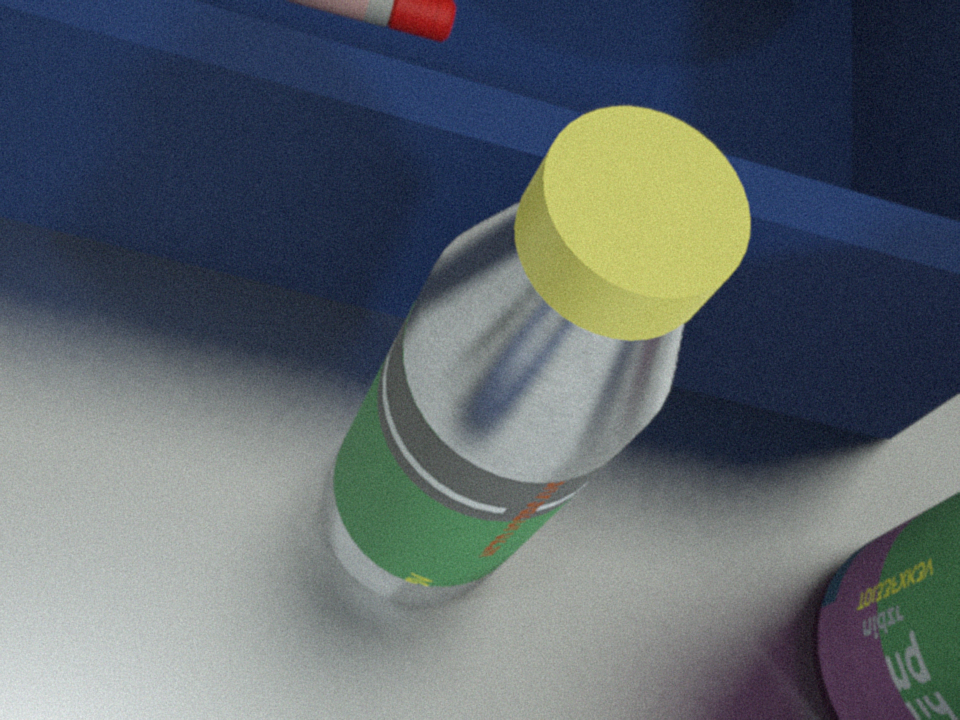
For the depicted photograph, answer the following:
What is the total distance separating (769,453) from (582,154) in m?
0.166

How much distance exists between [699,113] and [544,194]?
0.655ft

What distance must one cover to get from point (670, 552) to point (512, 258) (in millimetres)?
138

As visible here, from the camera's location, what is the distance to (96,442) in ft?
0.933

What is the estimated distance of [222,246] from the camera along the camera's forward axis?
0.299 m

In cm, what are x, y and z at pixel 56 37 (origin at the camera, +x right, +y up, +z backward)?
(-7.6, 5.8, -24.1)

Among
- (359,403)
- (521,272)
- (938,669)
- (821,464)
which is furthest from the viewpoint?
(821,464)

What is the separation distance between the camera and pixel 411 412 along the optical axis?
0.731ft

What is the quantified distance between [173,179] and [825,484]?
0.171 m

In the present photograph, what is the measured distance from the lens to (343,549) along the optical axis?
0.283m

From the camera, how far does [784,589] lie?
315 mm

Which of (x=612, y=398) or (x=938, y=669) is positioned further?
(x=938, y=669)

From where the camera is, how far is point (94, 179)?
0.281m

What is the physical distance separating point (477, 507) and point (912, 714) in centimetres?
11.0

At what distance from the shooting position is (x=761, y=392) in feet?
1.073

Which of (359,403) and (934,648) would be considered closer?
(934,648)

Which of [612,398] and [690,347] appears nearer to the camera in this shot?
[612,398]

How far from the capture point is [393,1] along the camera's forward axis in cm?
29.3

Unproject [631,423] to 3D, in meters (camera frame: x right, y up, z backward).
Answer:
(0.024, -0.010, -0.209)

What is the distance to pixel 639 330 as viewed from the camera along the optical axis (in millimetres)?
184

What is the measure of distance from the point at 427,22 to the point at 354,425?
0.093 m

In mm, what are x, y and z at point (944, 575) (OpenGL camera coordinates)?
(91, -42, -262)

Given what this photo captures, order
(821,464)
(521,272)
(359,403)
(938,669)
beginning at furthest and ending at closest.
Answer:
(821,464) > (359,403) > (938,669) > (521,272)
